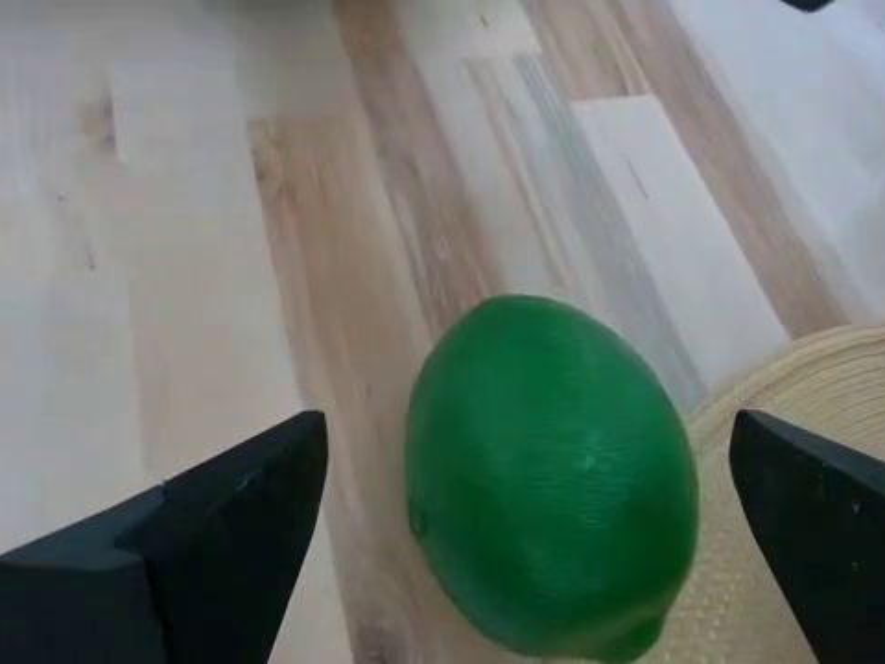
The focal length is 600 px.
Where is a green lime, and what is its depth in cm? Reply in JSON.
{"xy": [552, 480], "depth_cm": 12.3}
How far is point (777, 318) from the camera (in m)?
0.229
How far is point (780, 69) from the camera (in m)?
0.294
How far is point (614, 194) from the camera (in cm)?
24.0
